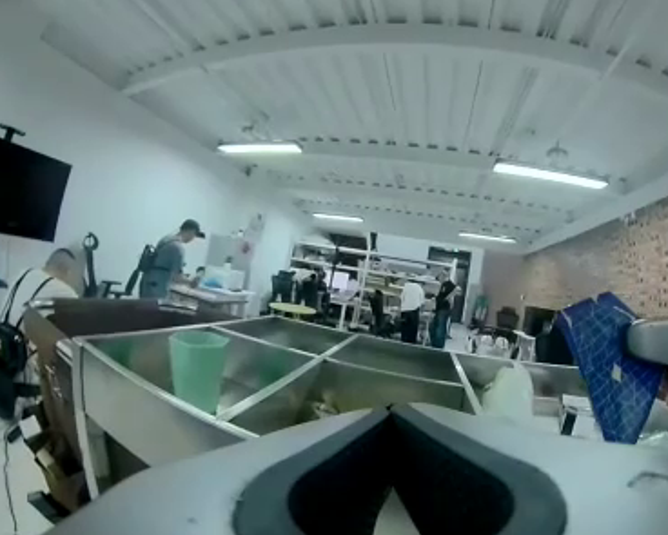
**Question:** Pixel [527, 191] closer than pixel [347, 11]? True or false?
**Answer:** False.

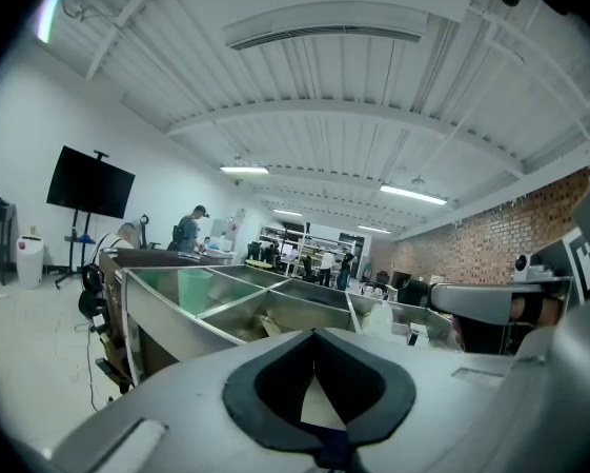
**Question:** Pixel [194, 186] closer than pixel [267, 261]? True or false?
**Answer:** True.

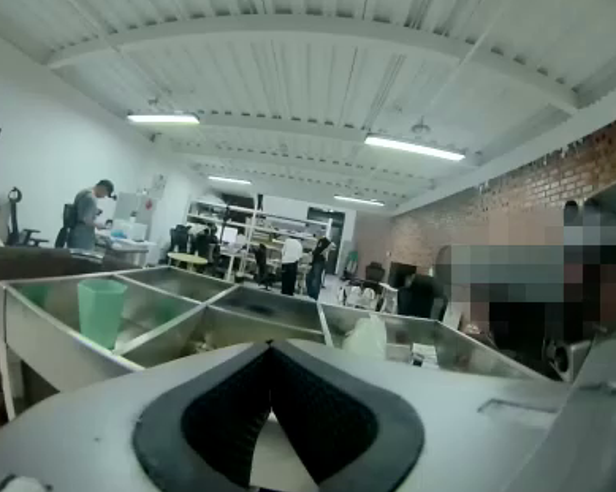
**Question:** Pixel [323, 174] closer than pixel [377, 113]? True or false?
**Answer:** False.

